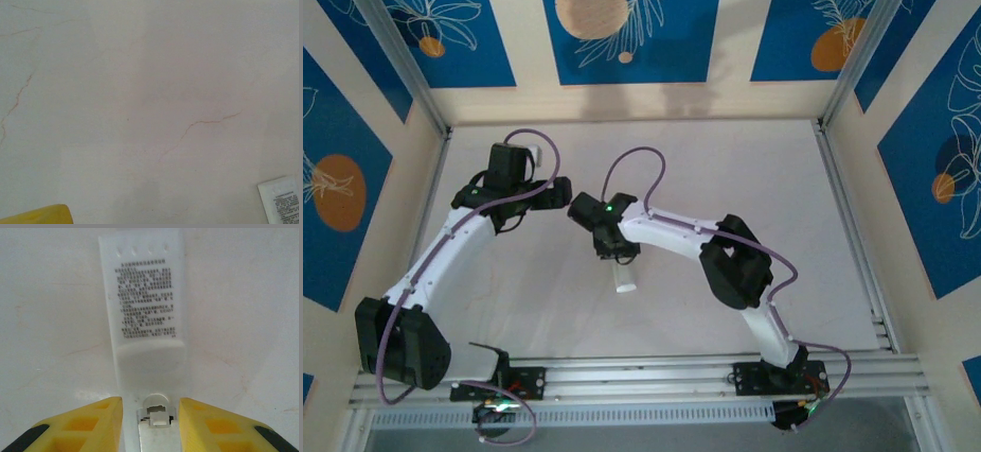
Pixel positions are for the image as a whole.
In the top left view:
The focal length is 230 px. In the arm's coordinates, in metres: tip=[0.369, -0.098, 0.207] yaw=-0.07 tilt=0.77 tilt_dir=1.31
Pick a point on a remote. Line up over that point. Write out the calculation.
Remote: at (282, 214)
Going straight down, the gripper lands at: (159, 207)
Offset right in the picture ≈ 0.143 m
Offset up in the picture ≈ -0.010 m
Picture right, in the arm's axes = (cos(yaw), sin(yaw)) = (cos(-0.07), sin(-0.07)) = (0.998, -0.070)
Picture up, in the arm's axes = (-sin(yaw), cos(yaw)) = (0.070, 0.998)
Move = offset right × picture right + offset up × picture up = 0.143 × (0.998, -0.070) + (-0.010) × (0.070, 0.998) = (0.142, -0.020) m
New position = tip + move = (0.369, -0.098) + (0.142, -0.020) = (0.511, -0.118) m
Length of the move = √(0.142² + (-0.020)²) = 0.143 m
Already lined up (within 0.02 m)? 0.143 ≥ 0.02, so no
